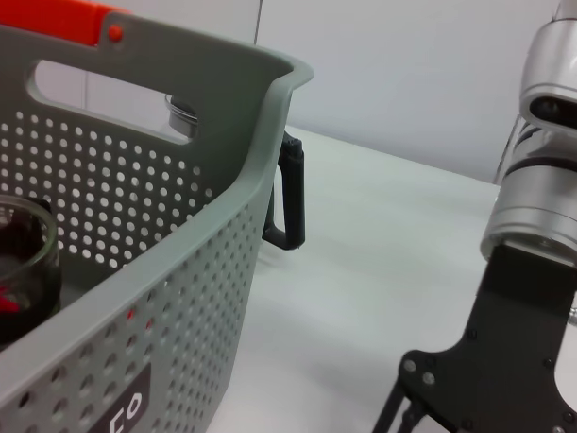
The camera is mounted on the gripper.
how far away is the point at column 450, row 72 from the camera in this shot
It's roughly 77.4 centimetres from the lens.
How far away does the point at column 188, row 307 sit from the point where this was shot?
Its depth is about 20.9 centimetres.
Checking: how far is the point at column 60, row 345 from my camera right now?
12.3 centimetres.
The point at column 209, row 402 and the point at column 333, row 198: which is further from the camera?
It's the point at column 333, row 198.
